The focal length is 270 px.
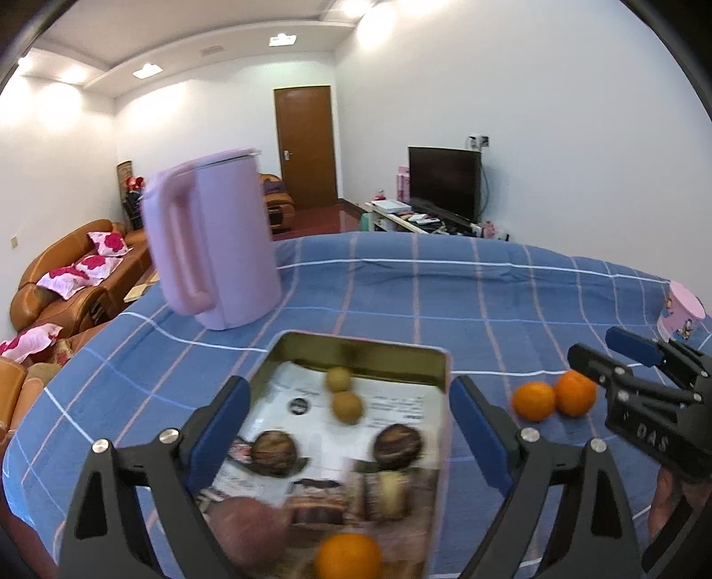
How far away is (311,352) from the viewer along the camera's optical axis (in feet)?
0.826

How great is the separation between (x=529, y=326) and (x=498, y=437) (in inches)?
11.24

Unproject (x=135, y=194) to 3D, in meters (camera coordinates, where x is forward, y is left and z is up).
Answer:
(2.638, 2.889, 1.499)

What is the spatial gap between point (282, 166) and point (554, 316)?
4.200 m

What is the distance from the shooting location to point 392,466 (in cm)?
15.0

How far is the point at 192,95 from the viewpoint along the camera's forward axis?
8.575 feet

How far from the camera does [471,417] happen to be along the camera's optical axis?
0.287 ft

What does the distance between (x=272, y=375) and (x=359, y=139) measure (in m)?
3.565

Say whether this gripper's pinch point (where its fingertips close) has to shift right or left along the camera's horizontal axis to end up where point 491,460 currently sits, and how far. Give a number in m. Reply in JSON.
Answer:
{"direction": "right", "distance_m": 0.047}

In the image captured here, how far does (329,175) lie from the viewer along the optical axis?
4013mm

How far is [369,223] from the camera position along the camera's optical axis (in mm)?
2487

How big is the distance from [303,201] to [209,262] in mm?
4156

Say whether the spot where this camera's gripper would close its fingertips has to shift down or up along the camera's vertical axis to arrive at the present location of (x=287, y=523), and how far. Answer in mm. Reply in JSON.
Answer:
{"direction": "down", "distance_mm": 88}

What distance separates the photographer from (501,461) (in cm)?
6.3

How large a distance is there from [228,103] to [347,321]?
431.0cm

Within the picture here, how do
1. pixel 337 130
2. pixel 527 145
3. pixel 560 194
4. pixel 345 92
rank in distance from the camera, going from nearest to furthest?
pixel 560 194 → pixel 527 145 → pixel 345 92 → pixel 337 130

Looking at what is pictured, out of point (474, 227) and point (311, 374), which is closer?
point (311, 374)

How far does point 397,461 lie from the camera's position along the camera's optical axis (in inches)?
5.87

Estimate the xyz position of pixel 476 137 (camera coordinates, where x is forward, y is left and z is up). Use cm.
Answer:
(133.0, -79.9, 104.1)

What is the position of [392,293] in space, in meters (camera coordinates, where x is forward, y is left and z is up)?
(0.359, -0.058, 0.014)

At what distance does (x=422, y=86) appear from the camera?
5.243 feet

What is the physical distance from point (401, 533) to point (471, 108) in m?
1.961

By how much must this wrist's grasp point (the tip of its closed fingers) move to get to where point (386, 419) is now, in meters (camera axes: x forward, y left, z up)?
(0.076, -0.032, -0.059)

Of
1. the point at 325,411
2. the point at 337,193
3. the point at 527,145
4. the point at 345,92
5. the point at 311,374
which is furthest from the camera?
the point at 337,193

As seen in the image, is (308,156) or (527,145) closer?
(527,145)

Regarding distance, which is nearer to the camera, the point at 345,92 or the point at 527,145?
the point at 527,145

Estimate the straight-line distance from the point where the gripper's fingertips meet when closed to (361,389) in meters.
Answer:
0.113
